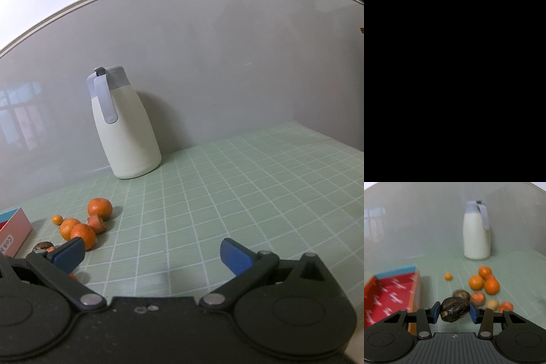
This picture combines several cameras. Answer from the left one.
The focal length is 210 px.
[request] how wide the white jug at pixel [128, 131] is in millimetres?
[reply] Side to side, the width of the white jug at pixel [128, 131] is about 124 mm.
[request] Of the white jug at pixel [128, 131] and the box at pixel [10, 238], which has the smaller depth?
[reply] Of the white jug at pixel [128, 131] and the box at pixel [10, 238], the camera is closer to the box.
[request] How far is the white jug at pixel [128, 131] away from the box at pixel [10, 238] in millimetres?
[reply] The distance of the white jug at pixel [128, 131] from the box at pixel [10, 238] is about 336 mm.
